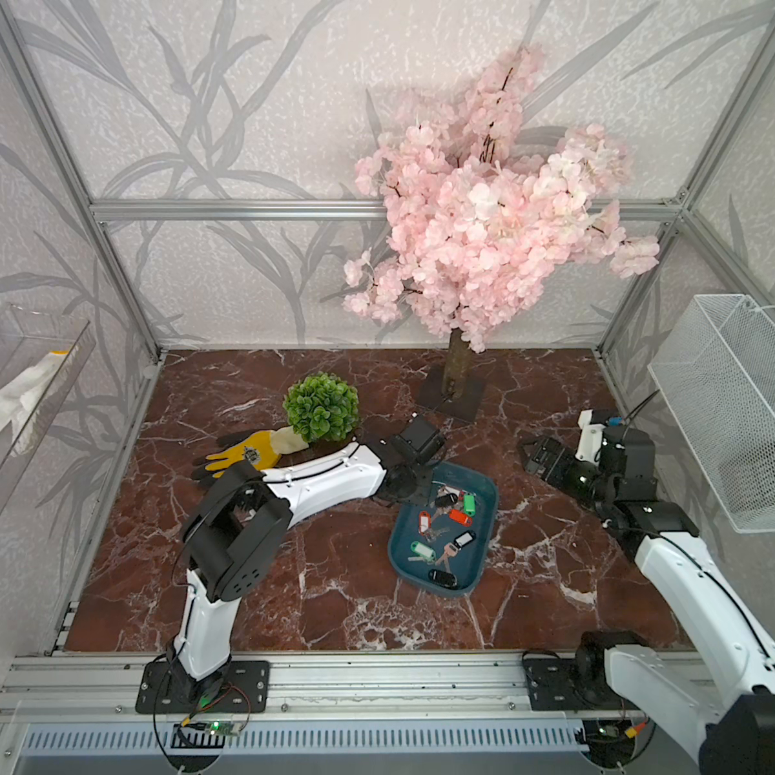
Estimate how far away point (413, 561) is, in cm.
87.7
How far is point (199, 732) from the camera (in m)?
0.722
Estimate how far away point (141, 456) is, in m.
1.028
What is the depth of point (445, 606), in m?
0.832
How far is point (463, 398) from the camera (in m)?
1.124
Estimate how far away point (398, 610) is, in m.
0.829
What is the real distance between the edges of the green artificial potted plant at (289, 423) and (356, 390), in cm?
15.0
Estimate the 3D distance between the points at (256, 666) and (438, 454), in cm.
45.0
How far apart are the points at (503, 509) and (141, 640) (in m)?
0.696
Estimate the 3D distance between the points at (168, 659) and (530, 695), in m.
0.548
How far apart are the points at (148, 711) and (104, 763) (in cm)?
8.7
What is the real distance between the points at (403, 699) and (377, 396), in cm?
61.5
